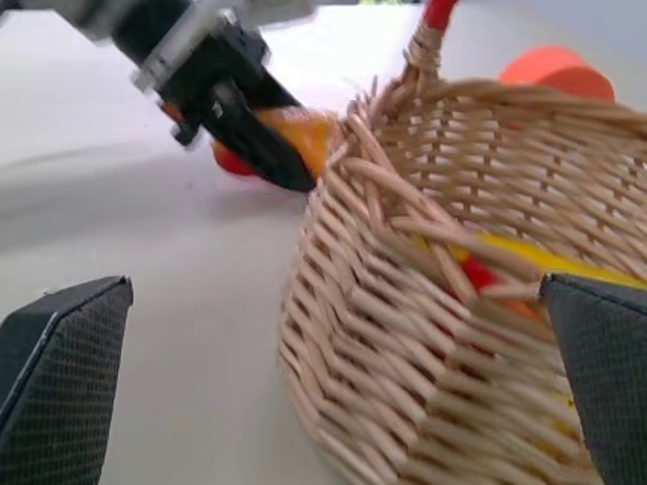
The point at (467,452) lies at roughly 17 centimetres from the camera.
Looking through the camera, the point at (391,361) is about 17 centimetres away.
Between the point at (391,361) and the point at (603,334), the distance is 9 centimetres.
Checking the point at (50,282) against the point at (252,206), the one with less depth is the point at (50,282).
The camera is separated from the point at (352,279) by 18 centimetres.
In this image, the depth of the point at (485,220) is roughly 31 centimetres.
